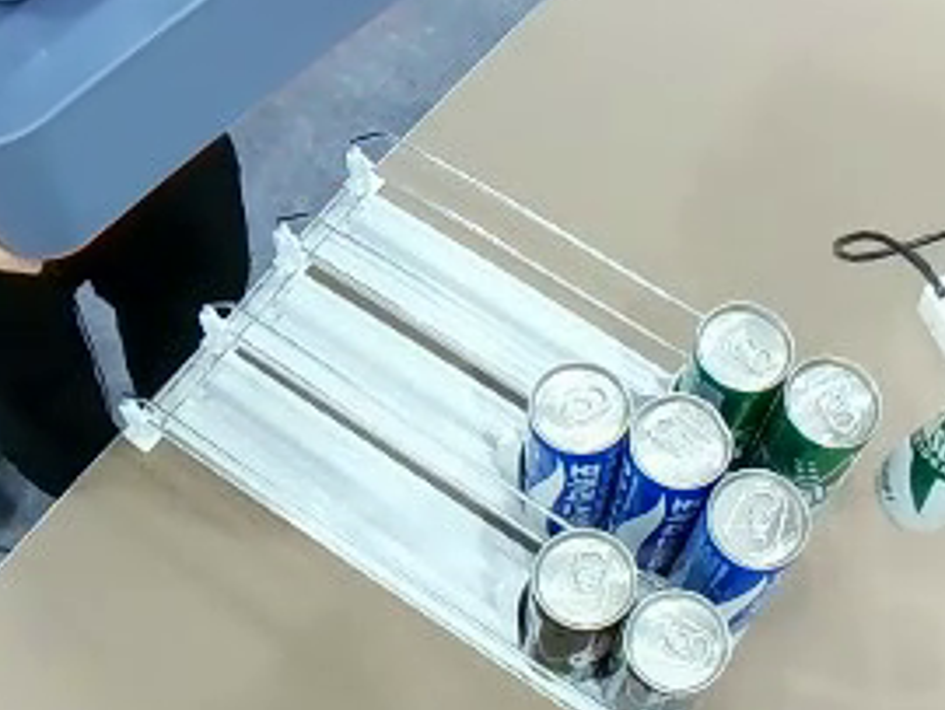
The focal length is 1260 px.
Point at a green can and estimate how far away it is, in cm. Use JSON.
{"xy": [817, 435], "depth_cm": 60.1}
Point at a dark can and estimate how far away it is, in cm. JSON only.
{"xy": [582, 568], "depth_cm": 60.5}
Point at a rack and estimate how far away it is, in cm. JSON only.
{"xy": [358, 393], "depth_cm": 77.4}
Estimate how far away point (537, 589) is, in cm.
60.4
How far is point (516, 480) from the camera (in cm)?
74.7
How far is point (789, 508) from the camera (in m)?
0.590
